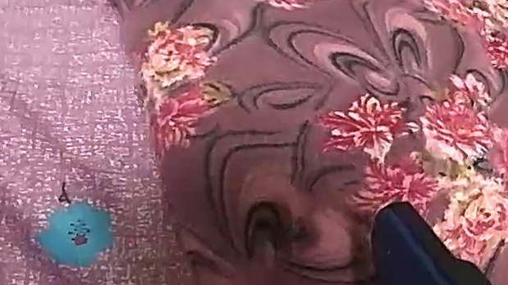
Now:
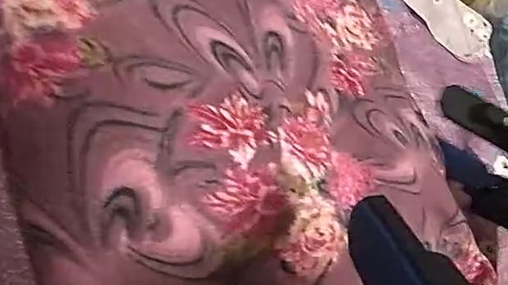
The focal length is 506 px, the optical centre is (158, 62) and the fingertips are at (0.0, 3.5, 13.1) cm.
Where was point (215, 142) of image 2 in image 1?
[348, 144]
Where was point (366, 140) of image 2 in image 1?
out of view
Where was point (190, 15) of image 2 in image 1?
[306, 38]
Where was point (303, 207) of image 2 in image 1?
[457, 189]
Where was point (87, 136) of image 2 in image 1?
[222, 165]
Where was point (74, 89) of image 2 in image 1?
[205, 127]
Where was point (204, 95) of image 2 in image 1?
[330, 103]
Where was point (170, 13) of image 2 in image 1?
[285, 41]
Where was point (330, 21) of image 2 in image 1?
[479, 5]
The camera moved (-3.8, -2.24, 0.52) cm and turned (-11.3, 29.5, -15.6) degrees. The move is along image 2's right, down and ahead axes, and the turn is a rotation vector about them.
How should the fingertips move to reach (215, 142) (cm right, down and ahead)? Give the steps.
In image 1: (348, 144)
Lens distortion: significant, but it mostly cancels in the depth
Corrected for the turn = (348, 144) rotated by (11.3, -29.5, 15.6) degrees = (66, 51)
Parallax in x = 66 − 215 = -149 px
Pixels from centre = 66 − 158 = -92 px
Depth = (focal length × move right − pixels from centre × move ahead) ÷ parallax = (506 × (-3.8) − (-92) × 0.52) ÷ (-149) = (-1922.8 − (-47.84)) ÷ (-149) = -1874.96 ÷ (-149) = 12.6 cm
Right of the camera = (x − centre x) × depth ÷ focal length = (215 − 158) × 12.6 ÷ 506 = 1.4 cm
Down from the camera = (y − centre y) × depth ÷ focal length = (142 − 62) × 12.6 ÷ 506 = 2.0 cm
Offset = (right, down, depth) − fingertips = (1.4, 2.0, 12.6) − (0.0, 3.5, 13.1) = (1.4, -1.5, -0.5) cm
Between the fingers? maybe
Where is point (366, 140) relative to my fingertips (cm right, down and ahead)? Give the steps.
In image 1: out of view, so can't triangulate
Estimated depth ≈ 17.6 cm
Right of the camera ≈ 7.8 cm
Down from the camera ≈ 2.9 cm
Offset = (right, down, depth) − fingertips = (7.8, 2.9, 17.6) − (0.0, 3.5, 13.1) = (7.8, -0.6, 4.5) cm
Between the fingers? no
